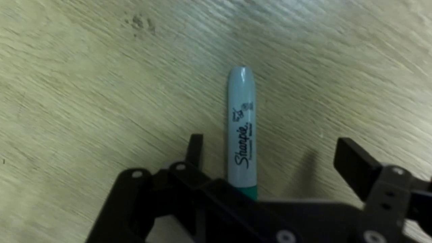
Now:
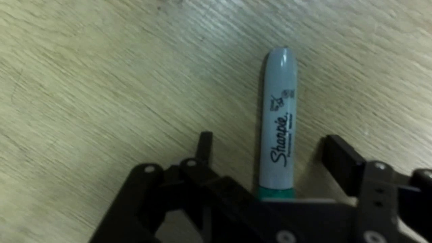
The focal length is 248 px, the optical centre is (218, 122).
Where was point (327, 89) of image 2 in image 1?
[285, 99]
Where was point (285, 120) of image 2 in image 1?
[245, 129]
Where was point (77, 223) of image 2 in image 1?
[78, 218]
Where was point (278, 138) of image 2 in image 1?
[240, 144]
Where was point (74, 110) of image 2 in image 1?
[70, 125]
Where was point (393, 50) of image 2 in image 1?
[342, 62]
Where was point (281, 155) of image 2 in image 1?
[243, 159]
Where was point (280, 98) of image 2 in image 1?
[240, 111]
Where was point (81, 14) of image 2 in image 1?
[70, 43]
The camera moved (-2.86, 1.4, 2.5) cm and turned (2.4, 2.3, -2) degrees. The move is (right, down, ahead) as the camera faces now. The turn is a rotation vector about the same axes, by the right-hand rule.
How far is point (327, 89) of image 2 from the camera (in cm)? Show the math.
In image 1: (285, 99)
Lens distortion: small
With the camera's turn undone = (285, 99) rotated by (-2.4, -2.3, 2) degrees = (275, 112)
Shift in x = 275 − 327 = -52 px
Pixels from centre = 275 − 218 = 57 px
Depth = (focal length × move right − pixels from centre × move ahead) / shift = (248 × (-2.86) − 57 × 2.5) / (-52) = (-709.28 − 142.5) / (-52) = -851.78 / (-52) = 16.4 cm
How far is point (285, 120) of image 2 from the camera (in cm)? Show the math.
In image 1: (245, 129)
Lens distortion: small
With the camera's turn undone = (245, 129) rotated by (-2.4, -2.3, 2) degrees = (235, 140)
Shift in x = 235 − 285 = -50 px
Pixels from centre = 235 − 218 = 17 px
Depth = (focal length × move right − pixels from centre × move ahead) / shift = (248 × (-2.86) − 17 × 2.5) / (-50) = (-709.28 − 42.5) / (-50) = -751.78 / (-50) = 15.0 cm
